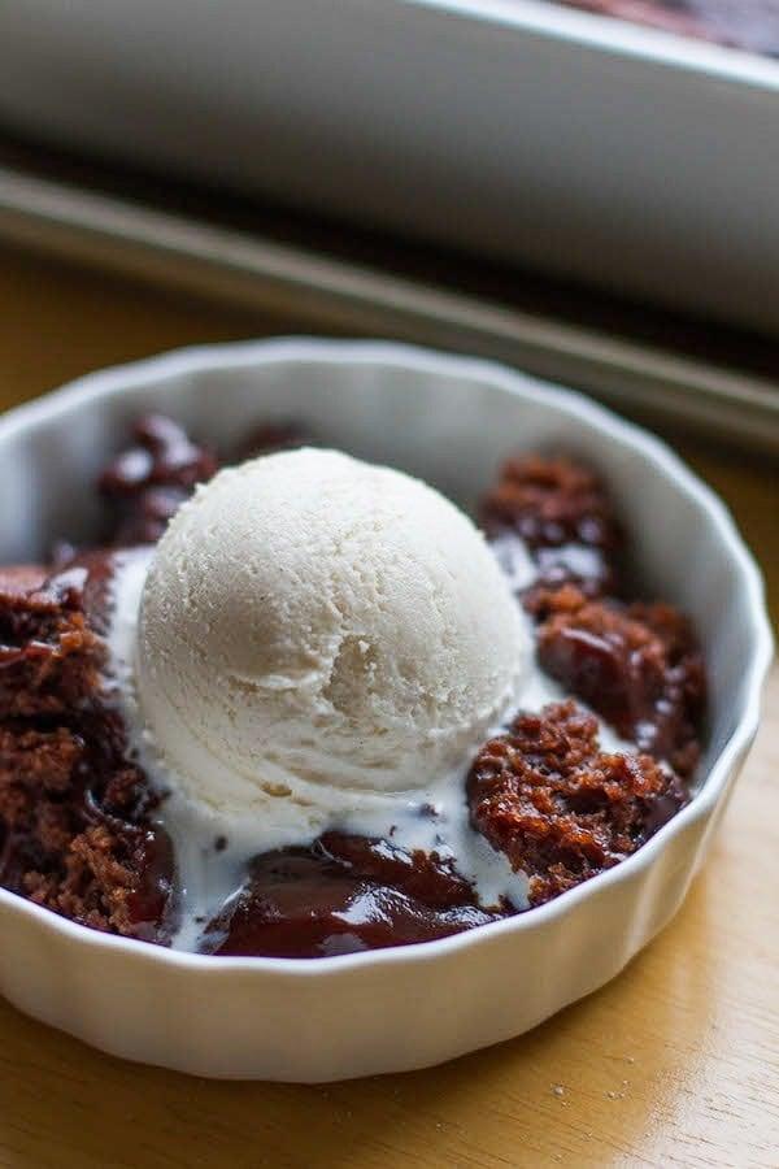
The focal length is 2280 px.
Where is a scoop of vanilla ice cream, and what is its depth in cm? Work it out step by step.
Position in the image: (321, 637)
Edge pixels: (142, 679), (512, 598)
Apparent size = √((512 - 142)² + (679 - 598)²) = 379 px
Real size ≈ 5.2 cm
Depth = focal length · real size / apparent size = 2280 · 5.2 / 379 = 31.3 cm
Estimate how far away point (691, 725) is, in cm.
34.3
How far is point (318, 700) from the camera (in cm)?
30.7
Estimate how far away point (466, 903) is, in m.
0.30
